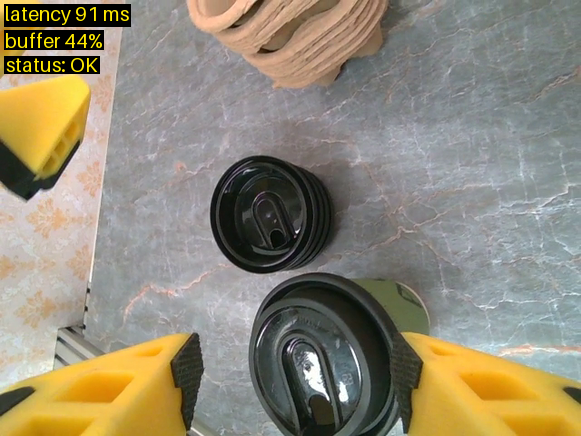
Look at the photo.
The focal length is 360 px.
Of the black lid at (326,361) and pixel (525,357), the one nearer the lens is the black lid at (326,361).
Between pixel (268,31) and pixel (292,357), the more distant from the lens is pixel (268,31).
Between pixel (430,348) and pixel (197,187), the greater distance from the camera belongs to pixel (197,187).
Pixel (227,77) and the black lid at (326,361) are 31.9cm apart.
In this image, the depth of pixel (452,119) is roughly 25.2cm.
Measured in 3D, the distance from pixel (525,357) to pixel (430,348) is 19.3cm.
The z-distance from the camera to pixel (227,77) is 38.2cm.
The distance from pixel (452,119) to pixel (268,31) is 14.1cm.
